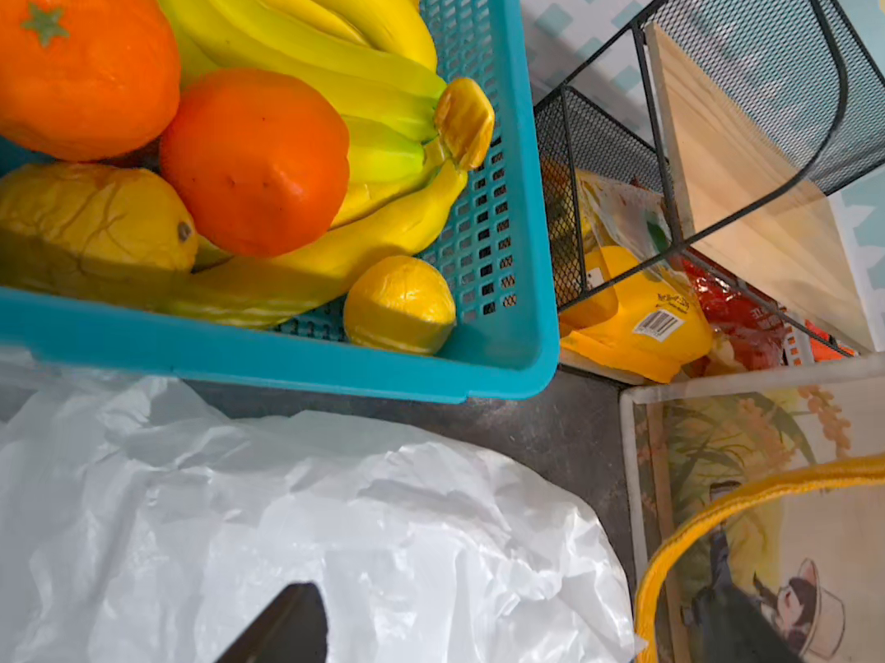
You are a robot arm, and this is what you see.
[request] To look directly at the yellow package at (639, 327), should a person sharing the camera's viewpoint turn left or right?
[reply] right
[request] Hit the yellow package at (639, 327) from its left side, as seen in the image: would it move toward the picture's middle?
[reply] no
